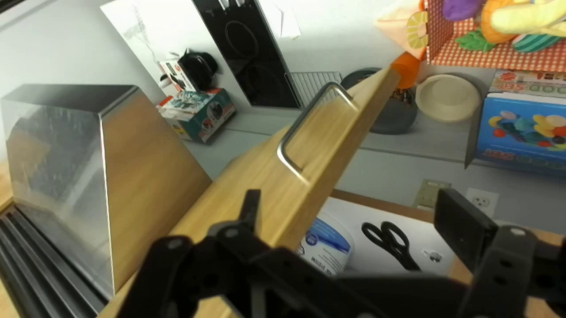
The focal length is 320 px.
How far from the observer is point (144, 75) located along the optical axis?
5.724 feet

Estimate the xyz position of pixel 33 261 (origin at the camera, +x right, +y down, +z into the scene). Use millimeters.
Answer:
(-601, 244, 778)

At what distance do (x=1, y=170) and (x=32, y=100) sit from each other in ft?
1.96

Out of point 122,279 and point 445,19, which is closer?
point 122,279

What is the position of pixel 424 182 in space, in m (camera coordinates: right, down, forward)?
(0.396, 0.065, 0.917)

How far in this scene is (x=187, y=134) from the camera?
56.66 inches

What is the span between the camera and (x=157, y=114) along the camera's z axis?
22.18 inches

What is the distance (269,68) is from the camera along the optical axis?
3.990ft

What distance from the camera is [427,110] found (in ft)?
3.10

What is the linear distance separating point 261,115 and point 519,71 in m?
0.99

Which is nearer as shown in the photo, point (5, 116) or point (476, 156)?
point (476, 156)

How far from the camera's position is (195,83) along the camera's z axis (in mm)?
1433

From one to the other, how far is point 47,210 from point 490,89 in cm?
105.1

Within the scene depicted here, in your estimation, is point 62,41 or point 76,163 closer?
point 76,163

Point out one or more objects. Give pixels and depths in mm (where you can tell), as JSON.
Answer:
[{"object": "silver bar handle", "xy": [302, 118]}, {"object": "blue label", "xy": [326, 242], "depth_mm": 575}, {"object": "light-brown wooden panel", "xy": [265, 170]}]

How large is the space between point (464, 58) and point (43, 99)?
3.011 ft

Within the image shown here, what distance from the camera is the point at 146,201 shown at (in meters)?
0.59

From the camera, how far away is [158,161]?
58.6cm
